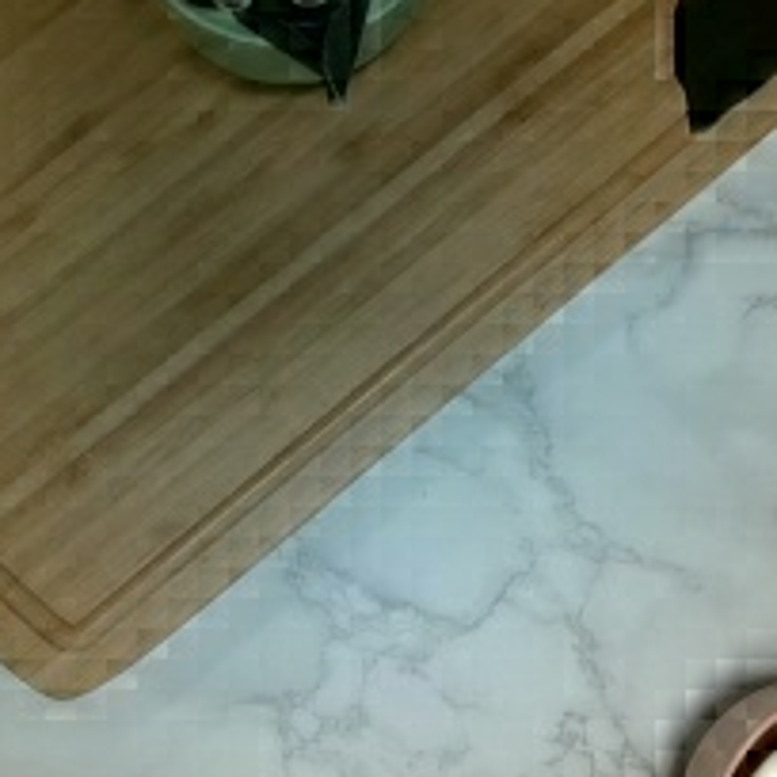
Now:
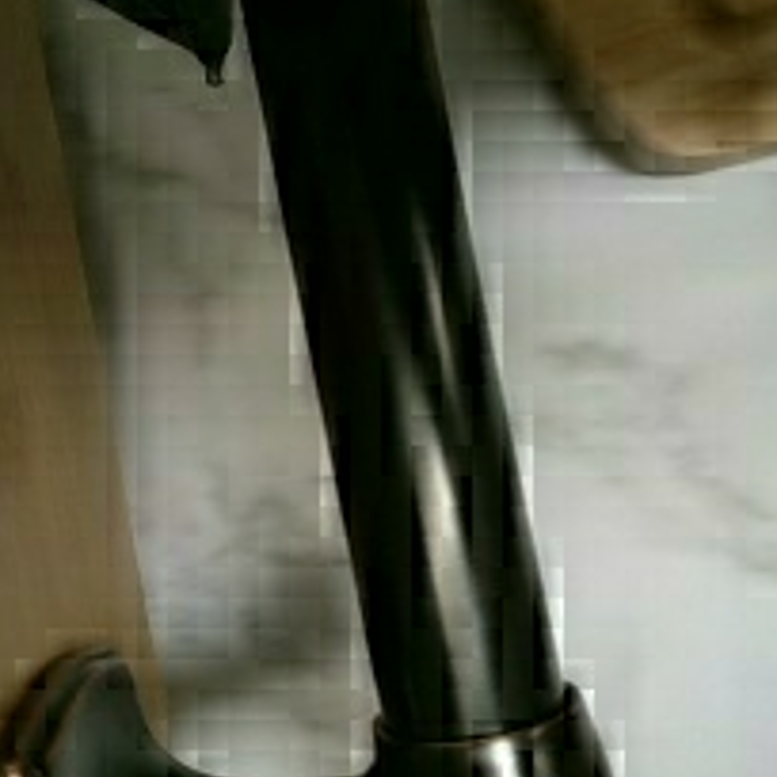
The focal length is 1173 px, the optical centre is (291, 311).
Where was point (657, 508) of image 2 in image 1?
out of view
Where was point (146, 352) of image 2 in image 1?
out of view
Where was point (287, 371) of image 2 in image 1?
out of view
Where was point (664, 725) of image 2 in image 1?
out of view
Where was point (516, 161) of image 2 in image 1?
[15, 706]
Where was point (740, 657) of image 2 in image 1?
out of view
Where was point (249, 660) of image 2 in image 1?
out of view
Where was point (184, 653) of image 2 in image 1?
out of view
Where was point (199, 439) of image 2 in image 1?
out of view
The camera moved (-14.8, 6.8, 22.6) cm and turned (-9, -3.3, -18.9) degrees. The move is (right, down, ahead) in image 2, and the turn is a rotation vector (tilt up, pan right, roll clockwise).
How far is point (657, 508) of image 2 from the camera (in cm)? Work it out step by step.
Match in image 1: out of view, so can't triangulate
Depth by eye ≈ 22.0 cm
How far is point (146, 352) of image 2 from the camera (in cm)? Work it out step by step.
Match in image 1: out of view, so can't triangulate
Depth by eye ≈ 22.8 cm
